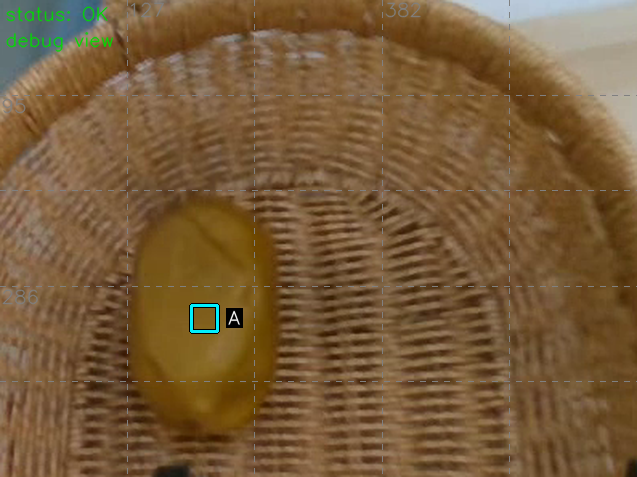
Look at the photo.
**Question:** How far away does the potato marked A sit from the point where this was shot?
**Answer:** 33.0 centimetres

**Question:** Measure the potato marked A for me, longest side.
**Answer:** 8.8 centimetres

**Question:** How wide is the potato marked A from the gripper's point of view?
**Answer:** 5.2 centimetres

